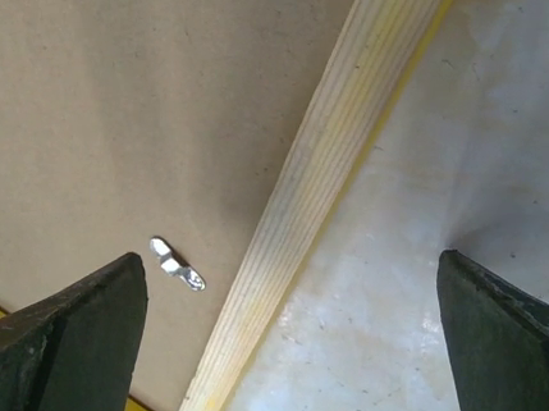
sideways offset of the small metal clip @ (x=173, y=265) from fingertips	left by 44 mm
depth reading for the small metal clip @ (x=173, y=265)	200 mm
